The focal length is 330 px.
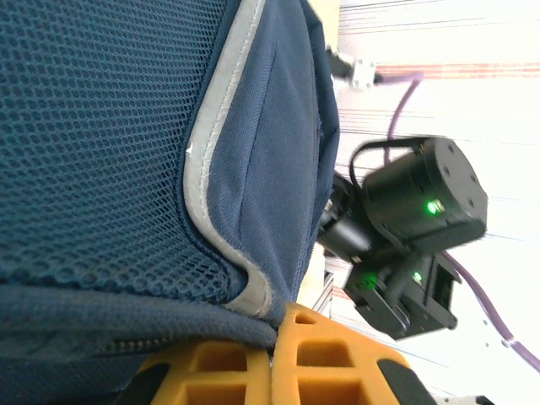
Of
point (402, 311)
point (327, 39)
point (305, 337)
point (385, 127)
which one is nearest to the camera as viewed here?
point (305, 337)

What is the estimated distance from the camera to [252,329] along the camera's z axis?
0.070 meters

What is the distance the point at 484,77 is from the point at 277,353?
0.655 meters

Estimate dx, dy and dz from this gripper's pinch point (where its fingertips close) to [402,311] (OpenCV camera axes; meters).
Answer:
(0.107, 0.054, 0.165)

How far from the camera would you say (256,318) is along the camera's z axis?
7.3 centimetres

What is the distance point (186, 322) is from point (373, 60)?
675mm

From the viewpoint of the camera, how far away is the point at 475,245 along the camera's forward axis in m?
0.643

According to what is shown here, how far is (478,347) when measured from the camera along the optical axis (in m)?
0.641

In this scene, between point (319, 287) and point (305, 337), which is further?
point (319, 287)

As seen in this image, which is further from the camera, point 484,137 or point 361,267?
point 484,137

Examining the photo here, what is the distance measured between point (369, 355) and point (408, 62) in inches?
25.76

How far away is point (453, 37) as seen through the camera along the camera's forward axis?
556 mm

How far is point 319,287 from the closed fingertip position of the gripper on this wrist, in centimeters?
68.4

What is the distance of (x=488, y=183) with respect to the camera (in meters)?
0.597

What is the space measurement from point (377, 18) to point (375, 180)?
50.8 centimetres

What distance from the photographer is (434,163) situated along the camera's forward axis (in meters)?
0.200

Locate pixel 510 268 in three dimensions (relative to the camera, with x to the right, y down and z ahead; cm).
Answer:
(47.0, 13.1, 62.6)

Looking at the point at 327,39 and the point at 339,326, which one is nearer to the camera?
the point at 339,326

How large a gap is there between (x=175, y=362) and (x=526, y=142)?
0.681m

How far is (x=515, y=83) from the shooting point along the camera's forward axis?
0.533 m

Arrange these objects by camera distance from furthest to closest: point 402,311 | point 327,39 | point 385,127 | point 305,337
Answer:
point 385,127 → point 327,39 → point 402,311 → point 305,337

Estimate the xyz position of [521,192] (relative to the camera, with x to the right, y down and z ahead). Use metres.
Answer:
(0.452, -0.014, 0.578)

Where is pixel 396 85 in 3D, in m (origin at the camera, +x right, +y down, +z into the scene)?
(0.248, -0.219, 0.623)

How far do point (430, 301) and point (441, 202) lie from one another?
102 millimetres

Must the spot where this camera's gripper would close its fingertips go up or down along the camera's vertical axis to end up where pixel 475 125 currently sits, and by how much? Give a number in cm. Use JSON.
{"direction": "up", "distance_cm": 16.8}

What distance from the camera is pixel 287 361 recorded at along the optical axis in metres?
0.063

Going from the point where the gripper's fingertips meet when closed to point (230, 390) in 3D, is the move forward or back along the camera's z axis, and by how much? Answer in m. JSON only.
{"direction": "back", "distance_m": 0.035}
